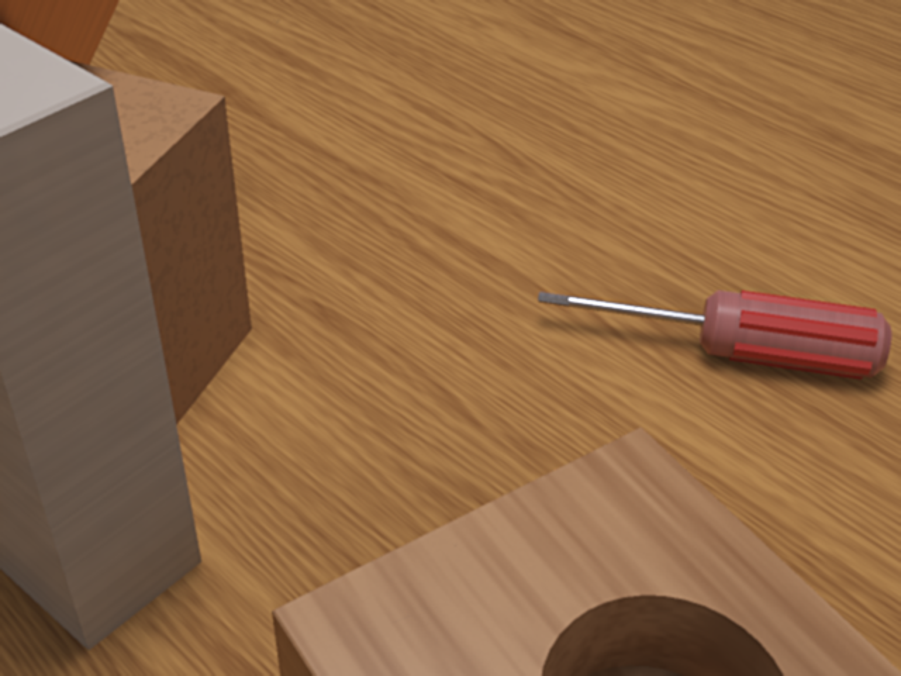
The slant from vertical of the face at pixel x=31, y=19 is 32°.
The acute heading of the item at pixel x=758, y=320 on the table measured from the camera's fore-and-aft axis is 80°.
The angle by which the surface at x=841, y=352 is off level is 68°.
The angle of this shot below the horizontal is 42°.
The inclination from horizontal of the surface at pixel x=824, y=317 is 6°.
